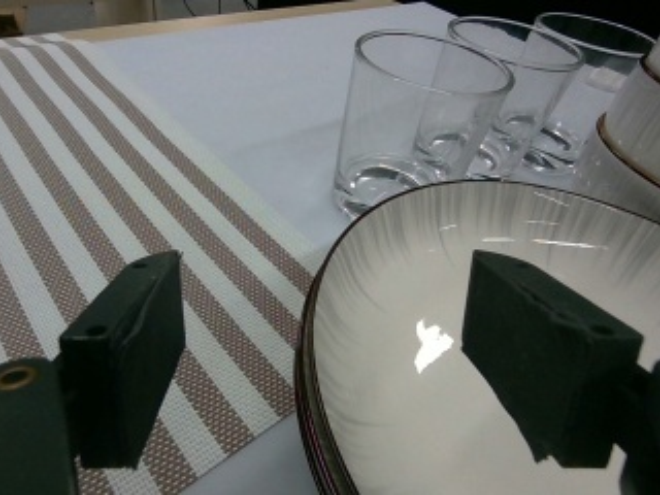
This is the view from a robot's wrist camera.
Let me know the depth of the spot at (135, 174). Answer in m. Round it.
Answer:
0.25 meters
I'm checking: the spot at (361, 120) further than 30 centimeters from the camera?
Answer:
nope
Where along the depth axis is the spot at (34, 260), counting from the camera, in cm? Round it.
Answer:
19 centimeters
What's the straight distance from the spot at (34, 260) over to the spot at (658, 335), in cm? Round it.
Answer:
27 centimeters
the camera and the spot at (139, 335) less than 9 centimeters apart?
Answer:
yep
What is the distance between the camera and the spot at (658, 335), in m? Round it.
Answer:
0.20 meters
